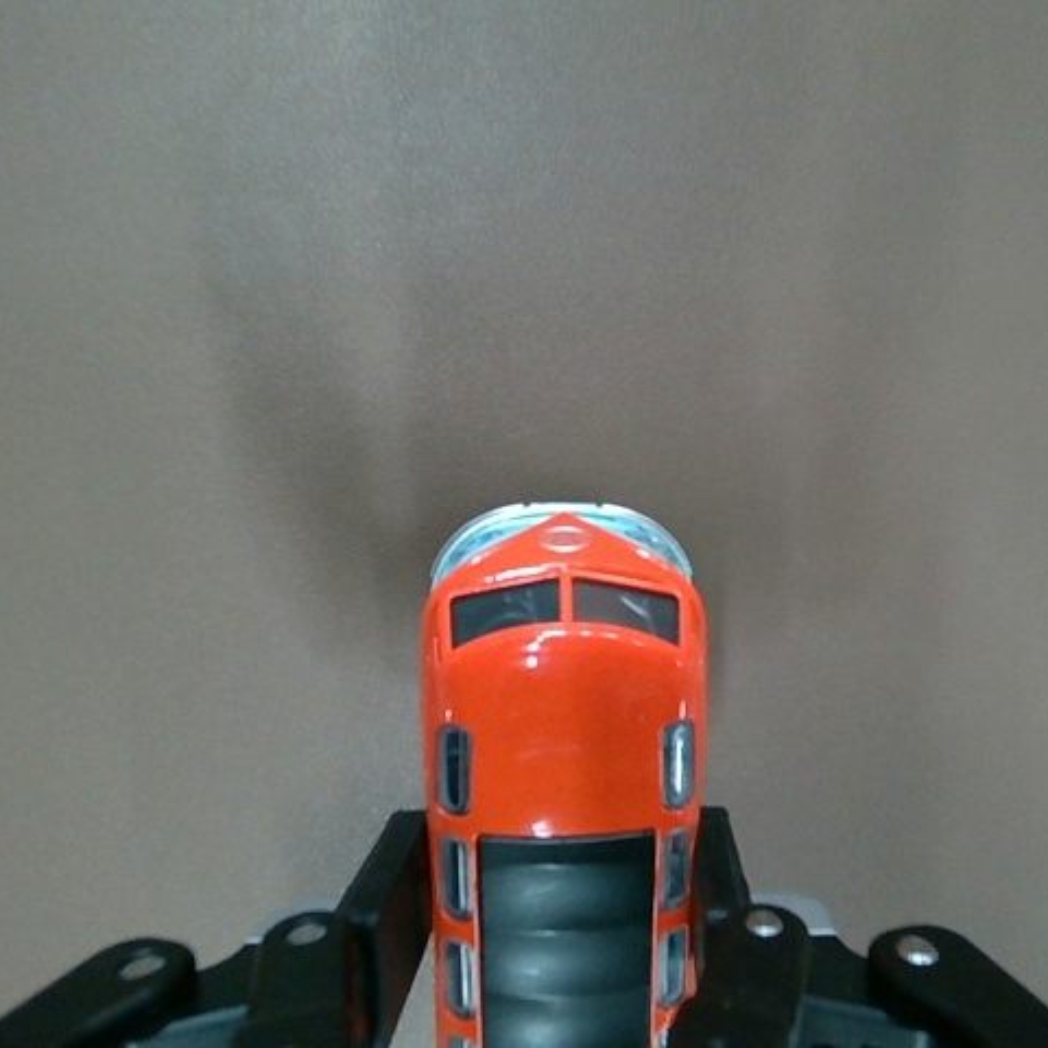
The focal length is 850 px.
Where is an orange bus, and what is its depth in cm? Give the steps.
Location: (566, 645)
Endpoints: (426, 775), (701, 775)
Size in the image = 701 - 426 = 275 px
Physical size ≈ 4.3 cm
Distance from the camera = focal length * physical size / size in the image = 850 * 4.3 / 275 = 13.3 cm
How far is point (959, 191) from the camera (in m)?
0.160
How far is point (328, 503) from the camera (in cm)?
16.0
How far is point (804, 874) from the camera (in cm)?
18.6
